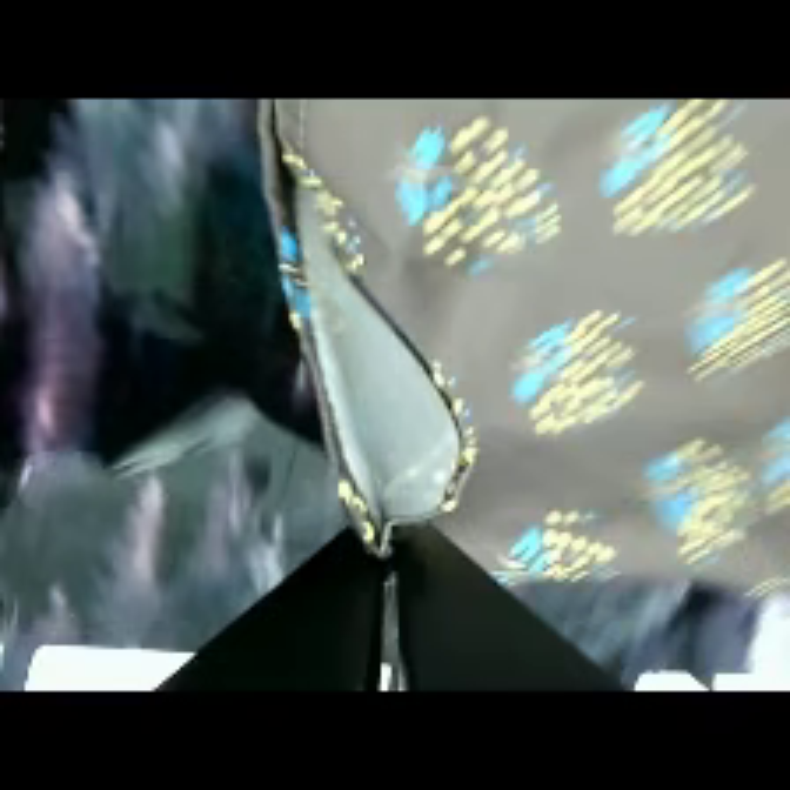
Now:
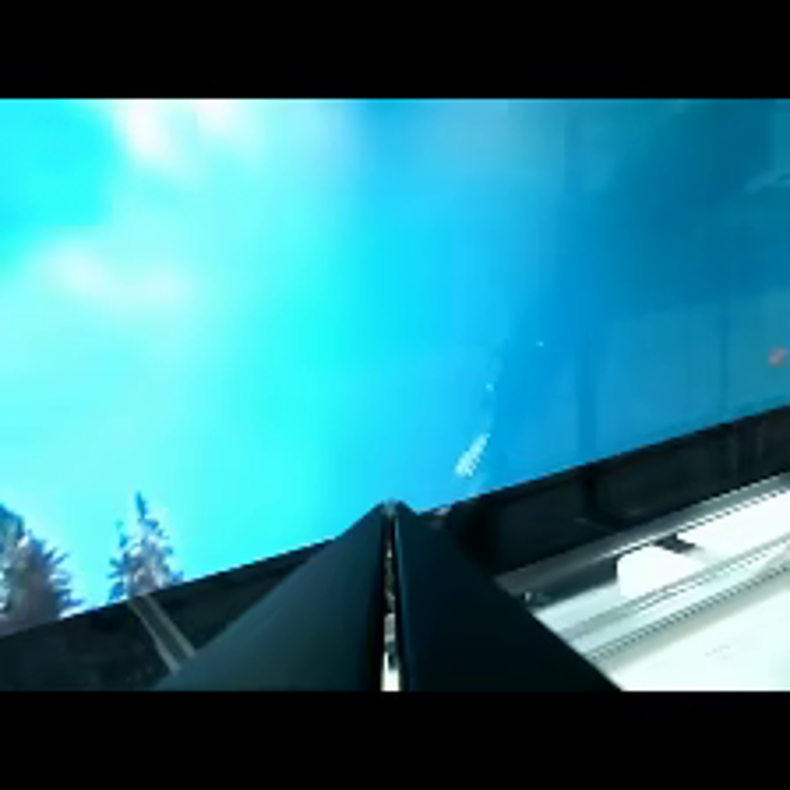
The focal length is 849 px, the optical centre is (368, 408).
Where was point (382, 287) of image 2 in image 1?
out of view
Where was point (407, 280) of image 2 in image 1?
out of view
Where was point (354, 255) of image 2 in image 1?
out of view
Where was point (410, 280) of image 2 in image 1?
out of view
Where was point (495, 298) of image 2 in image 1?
out of view
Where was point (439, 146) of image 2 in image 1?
out of view
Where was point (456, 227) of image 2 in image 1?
out of view
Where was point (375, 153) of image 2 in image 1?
out of view
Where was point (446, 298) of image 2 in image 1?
out of view
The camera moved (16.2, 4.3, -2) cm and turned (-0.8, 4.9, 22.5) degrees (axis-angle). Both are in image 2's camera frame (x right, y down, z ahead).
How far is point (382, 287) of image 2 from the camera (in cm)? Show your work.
Same point in image 1: out of view, so can't triangulate
Depth by eye ~ 33.3 cm
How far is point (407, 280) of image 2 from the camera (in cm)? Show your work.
Same point in image 1: out of view, so can't triangulate
Depth by eye ~ 33.8 cm
